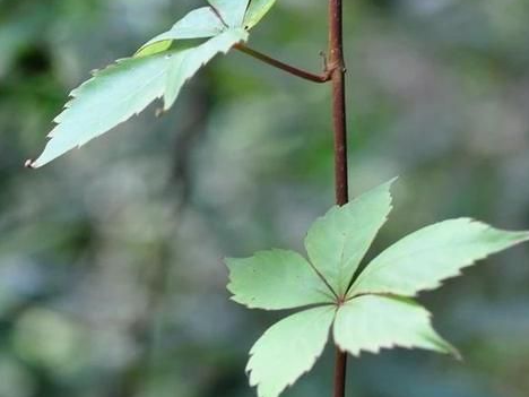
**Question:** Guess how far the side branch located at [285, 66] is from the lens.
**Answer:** Roughly 51.0 cm from the viewpoint.

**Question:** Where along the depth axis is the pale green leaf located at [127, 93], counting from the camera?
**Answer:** Roughly 53.0 cm.

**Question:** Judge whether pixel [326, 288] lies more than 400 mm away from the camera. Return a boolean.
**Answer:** true

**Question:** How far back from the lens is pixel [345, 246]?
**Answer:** About 51.6 cm from the camera.

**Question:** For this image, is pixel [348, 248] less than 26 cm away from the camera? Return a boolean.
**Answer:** false

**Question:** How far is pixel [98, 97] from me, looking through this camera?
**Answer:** Roughly 53.6 cm.

